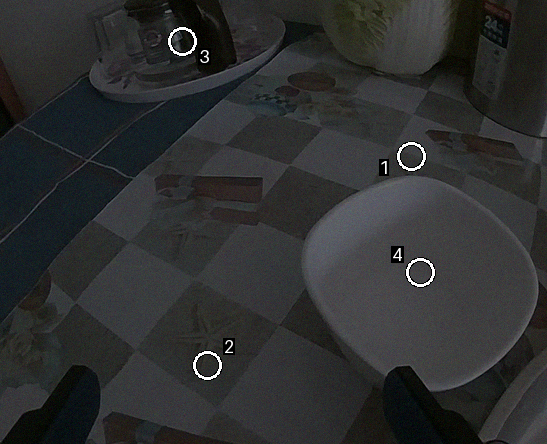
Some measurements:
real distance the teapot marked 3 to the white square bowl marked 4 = 0.36m
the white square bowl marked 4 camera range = 0.24m
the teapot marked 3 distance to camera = 0.41m
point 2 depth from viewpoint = 0.22m
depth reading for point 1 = 0.32m
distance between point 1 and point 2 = 0.23m
